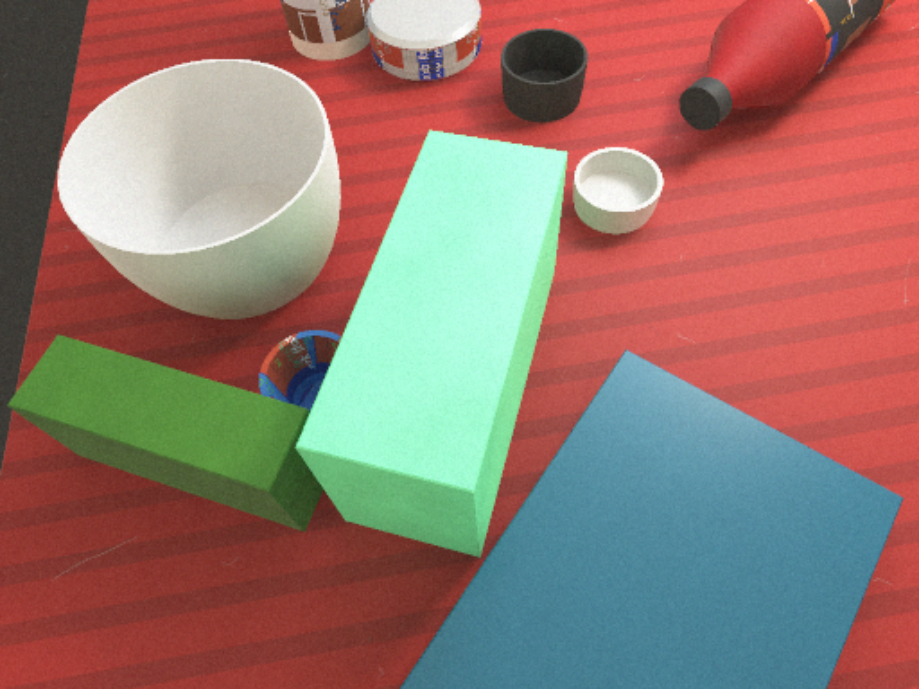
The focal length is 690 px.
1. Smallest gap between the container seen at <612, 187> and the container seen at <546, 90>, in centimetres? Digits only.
5.7
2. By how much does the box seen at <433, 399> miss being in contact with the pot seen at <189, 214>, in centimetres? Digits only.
5.3
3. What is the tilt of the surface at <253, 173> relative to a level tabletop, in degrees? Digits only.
63
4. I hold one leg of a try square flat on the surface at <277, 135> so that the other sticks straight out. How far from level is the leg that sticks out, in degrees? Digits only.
12
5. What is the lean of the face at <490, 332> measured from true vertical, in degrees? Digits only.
90
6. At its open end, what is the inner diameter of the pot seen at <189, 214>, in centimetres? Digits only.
14.1
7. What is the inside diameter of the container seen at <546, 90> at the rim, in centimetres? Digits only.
5.5
